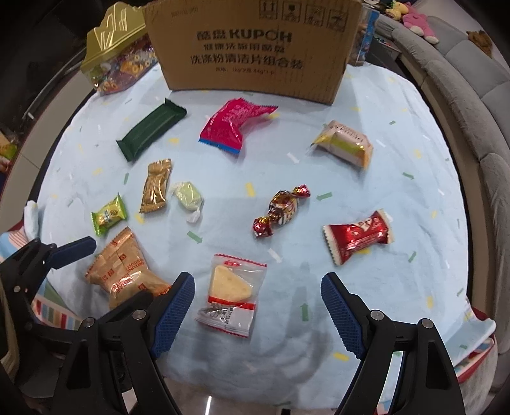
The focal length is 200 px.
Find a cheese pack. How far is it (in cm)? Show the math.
Position in the image: (236, 278)
Edge pixels: (209, 288), (256, 301)
Apparent size = √((256 − 209)² + (301 − 288)²) = 49 px
True size ≈ 3.6 cm
Depth = focal length × true size ÷ apparent size = 200 × 3.6 ÷ 49 = 14.7 cm
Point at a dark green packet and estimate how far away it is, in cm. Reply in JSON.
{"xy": [169, 113], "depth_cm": 19.6}
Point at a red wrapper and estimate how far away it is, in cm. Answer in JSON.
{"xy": [346, 239], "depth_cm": 14.3}
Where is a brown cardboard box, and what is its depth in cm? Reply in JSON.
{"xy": [270, 64], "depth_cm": 16.9}
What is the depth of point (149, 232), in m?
0.162
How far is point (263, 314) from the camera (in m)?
0.139
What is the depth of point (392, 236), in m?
0.144
